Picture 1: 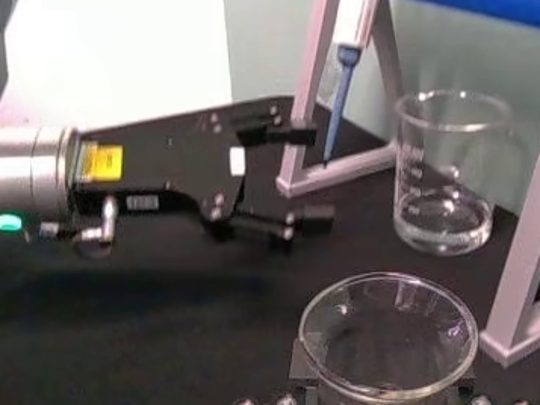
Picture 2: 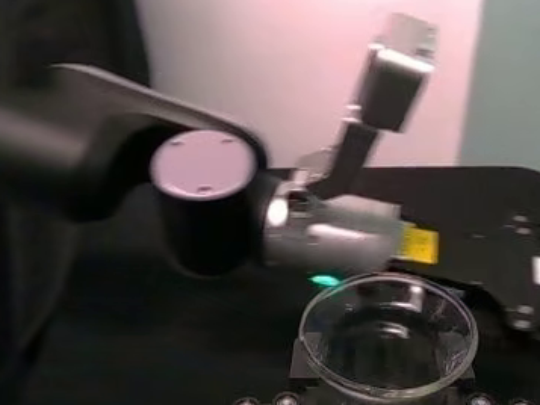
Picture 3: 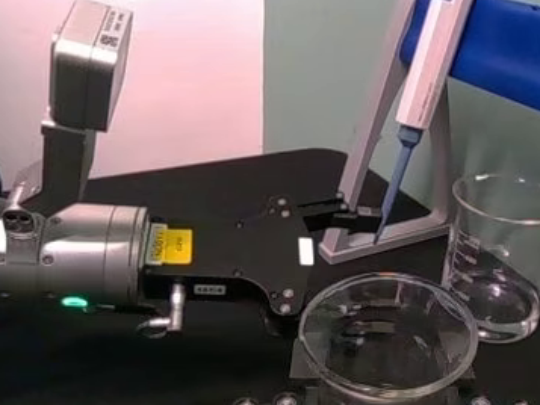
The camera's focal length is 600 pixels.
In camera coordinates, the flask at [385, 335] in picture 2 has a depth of 16.3 centimetres.
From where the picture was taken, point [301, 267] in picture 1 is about 48.7 centimetres away.
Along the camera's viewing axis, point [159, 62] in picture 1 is 108.8 centimetres out.
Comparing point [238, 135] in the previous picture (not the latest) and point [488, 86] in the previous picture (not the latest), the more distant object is point [488, 86] in the previous picture (not the latest).
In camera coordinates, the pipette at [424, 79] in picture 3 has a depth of 45.5 centimetres.
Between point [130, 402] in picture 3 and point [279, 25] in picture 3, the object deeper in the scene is point [279, 25] in picture 3.
